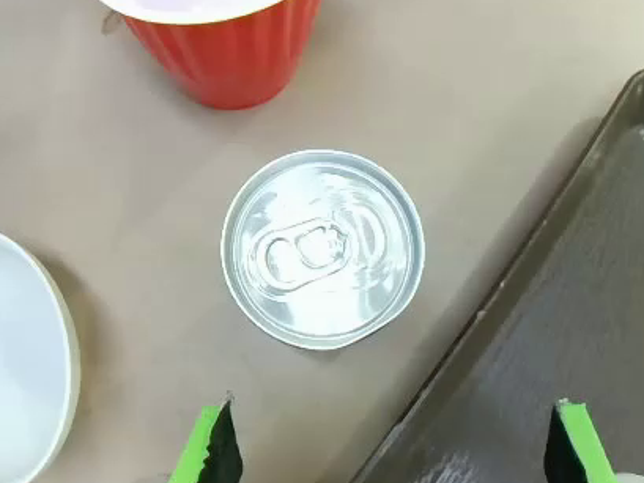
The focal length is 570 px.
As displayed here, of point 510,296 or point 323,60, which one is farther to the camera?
point 323,60

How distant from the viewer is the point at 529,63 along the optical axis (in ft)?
0.90

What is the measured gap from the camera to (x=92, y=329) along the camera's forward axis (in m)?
0.25

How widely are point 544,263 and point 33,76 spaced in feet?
0.90

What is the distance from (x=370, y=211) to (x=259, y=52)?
0.09m

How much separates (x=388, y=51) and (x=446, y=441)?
0.19 m

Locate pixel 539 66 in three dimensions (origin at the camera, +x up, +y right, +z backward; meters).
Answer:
(0.093, 0.112, -0.275)

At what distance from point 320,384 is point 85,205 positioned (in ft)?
0.45

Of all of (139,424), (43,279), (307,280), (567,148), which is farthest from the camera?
(567,148)

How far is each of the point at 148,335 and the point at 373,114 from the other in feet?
0.48

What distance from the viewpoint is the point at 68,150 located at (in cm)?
26.1

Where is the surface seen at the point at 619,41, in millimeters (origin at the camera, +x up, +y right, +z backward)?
(116, 167, -280)

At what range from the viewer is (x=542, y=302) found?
24.9 cm

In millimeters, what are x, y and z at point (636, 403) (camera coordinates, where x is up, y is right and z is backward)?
(-79, 152, -240)

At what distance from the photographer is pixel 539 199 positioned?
262 millimetres

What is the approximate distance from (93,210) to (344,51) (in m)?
0.14

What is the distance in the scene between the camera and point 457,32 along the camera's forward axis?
0.28 meters

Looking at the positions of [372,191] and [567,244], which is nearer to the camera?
[372,191]

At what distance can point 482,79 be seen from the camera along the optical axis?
0.893ft

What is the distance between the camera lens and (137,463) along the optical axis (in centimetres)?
23.6

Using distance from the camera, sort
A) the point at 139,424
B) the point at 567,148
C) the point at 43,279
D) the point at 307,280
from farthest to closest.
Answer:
the point at 567,148 → the point at 139,424 → the point at 43,279 → the point at 307,280

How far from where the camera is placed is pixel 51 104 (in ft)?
0.87

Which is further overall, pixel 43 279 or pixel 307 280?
pixel 43 279
